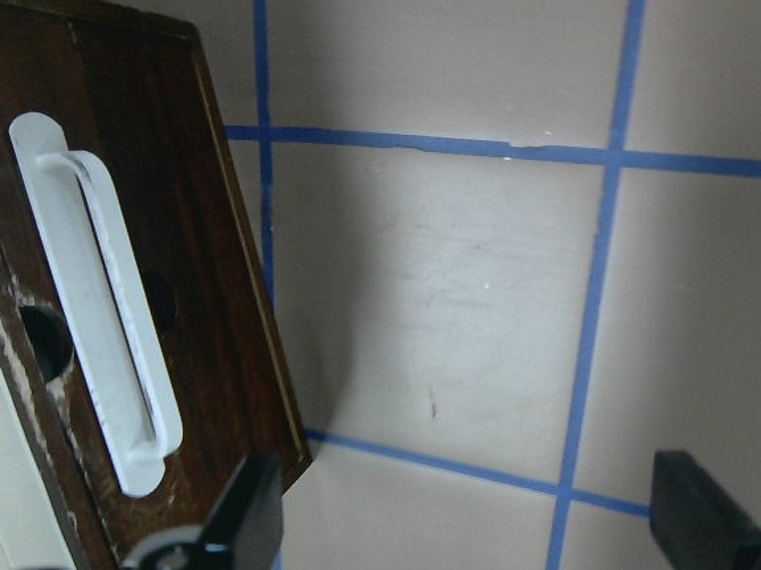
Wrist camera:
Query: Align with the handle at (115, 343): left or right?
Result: left
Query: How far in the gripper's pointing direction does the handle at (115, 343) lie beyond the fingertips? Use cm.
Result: 15.7
